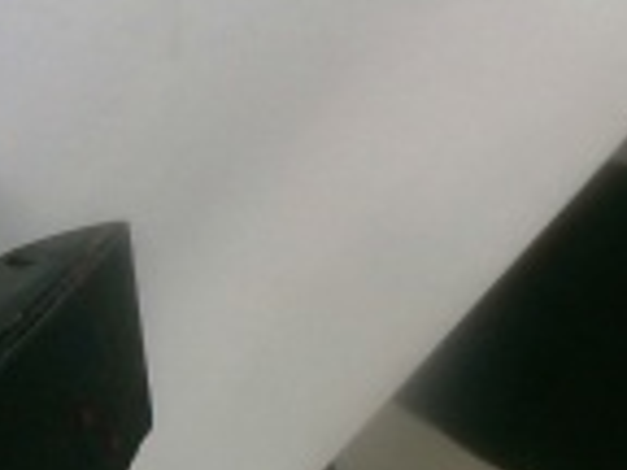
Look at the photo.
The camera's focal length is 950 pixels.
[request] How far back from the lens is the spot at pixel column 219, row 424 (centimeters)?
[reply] 28 cm.
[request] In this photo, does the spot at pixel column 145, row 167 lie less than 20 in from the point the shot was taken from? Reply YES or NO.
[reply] YES.
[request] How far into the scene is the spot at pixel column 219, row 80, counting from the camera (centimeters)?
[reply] 25 cm.
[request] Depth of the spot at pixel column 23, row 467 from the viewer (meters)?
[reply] 0.08 m.
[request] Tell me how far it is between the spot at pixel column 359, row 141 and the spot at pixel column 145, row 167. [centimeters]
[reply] 6 cm.
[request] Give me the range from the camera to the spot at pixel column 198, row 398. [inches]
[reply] 11 in.
